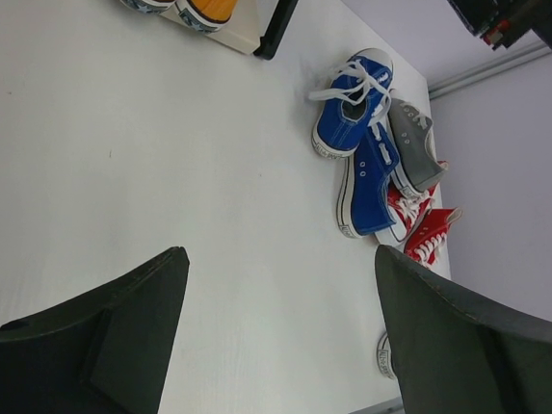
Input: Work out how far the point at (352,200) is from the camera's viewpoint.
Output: approx. 55.7 cm
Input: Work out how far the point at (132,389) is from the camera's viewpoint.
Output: approx. 9.6 cm
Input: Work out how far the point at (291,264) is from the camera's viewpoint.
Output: approx. 47.9 cm
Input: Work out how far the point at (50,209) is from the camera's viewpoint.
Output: approx. 29.8 cm
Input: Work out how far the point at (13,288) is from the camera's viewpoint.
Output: approx. 27.1 cm
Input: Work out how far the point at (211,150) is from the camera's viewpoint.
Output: approx. 42.3 cm
